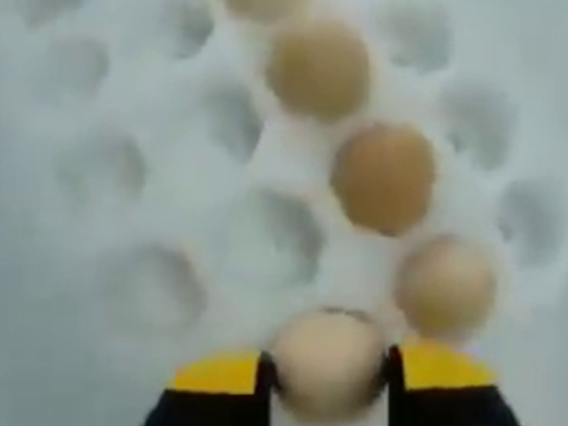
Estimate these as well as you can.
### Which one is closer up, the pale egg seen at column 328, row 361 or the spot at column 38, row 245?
the pale egg seen at column 328, row 361

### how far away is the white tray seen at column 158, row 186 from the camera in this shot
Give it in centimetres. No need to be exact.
16 cm

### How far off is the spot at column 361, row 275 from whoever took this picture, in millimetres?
154 mm

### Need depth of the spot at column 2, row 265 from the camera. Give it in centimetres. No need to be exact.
18 cm

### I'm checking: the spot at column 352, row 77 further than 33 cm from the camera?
no

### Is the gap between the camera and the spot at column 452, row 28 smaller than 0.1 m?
no

